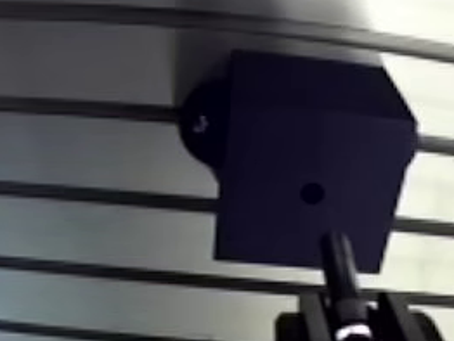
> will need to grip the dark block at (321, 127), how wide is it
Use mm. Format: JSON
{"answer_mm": 72}
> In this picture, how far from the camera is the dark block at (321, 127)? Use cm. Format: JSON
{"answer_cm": 25.3}
